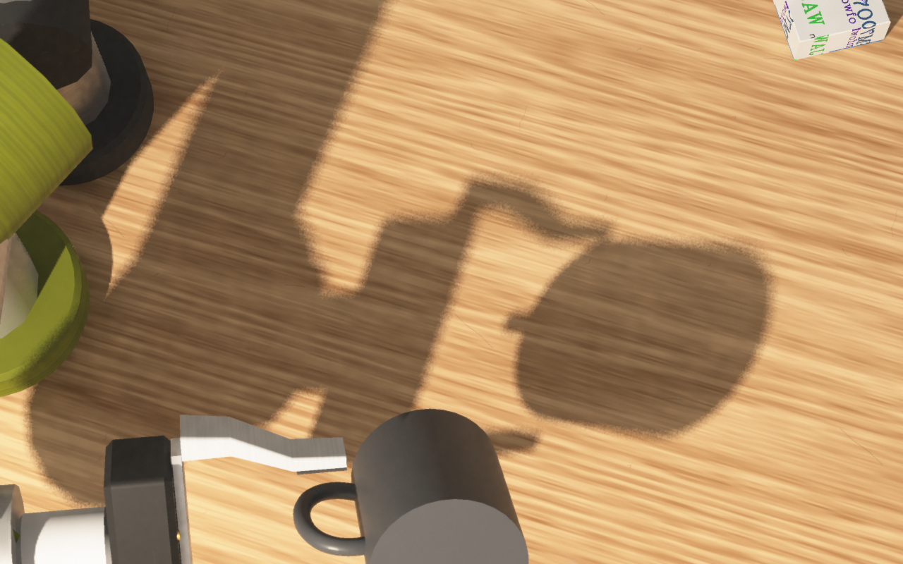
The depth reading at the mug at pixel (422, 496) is ninety-eight centimetres.
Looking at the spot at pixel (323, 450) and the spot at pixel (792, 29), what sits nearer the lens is the spot at pixel (323, 450).
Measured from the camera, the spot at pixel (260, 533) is one hundred twenty-three centimetres away.
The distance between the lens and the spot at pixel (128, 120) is one hundred thirty-one centimetres.
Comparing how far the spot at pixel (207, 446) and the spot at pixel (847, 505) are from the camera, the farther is the spot at pixel (847, 505).
